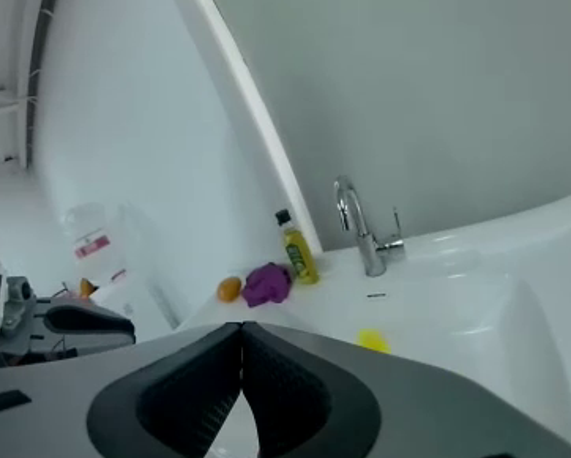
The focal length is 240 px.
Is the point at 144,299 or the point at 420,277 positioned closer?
the point at 420,277

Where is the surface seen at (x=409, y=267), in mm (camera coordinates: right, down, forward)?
(280, 90, 524)

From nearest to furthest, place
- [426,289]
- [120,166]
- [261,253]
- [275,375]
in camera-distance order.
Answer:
[275,375] → [426,289] → [261,253] → [120,166]

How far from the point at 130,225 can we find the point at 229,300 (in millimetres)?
815

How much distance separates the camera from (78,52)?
2.531 ft

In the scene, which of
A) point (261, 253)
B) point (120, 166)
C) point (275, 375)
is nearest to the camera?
point (275, 375)

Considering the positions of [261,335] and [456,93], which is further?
[456,93]

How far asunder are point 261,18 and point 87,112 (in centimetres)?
105.3

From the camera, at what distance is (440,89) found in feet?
1.650

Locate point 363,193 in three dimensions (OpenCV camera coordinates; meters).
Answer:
(0.238, -0.104, 0.713)

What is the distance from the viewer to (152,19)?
0.545 metres

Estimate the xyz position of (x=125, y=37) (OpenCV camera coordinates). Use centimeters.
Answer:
(-60.1, -73.7, 61.8)

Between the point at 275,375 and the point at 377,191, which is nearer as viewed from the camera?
the point at 275,375

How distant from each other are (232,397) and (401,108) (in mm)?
695

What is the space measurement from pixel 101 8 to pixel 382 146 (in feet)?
4.220

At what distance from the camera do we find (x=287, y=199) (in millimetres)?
768

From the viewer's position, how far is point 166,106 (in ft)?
2.237

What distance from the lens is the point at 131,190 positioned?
98.0 centimetres

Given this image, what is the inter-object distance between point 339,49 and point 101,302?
1.493m

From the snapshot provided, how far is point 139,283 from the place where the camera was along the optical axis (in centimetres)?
118.4

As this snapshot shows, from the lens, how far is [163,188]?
863 millimetres

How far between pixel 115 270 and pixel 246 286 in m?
0.924

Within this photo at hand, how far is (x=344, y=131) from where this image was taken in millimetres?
655
